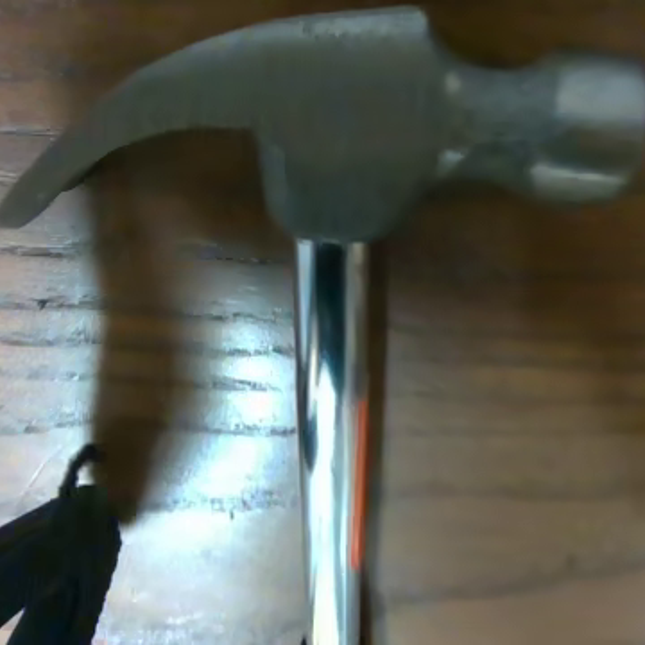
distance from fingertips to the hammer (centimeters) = 6.6
